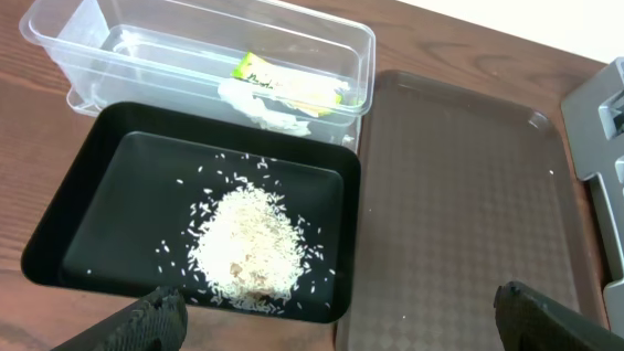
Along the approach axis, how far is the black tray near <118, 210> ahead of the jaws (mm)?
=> About 228 mm.
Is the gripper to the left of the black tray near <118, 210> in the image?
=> No.
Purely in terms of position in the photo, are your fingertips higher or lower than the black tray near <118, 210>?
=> Lower.
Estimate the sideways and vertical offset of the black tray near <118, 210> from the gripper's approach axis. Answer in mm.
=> 216 mm to the left, 112 mm down.
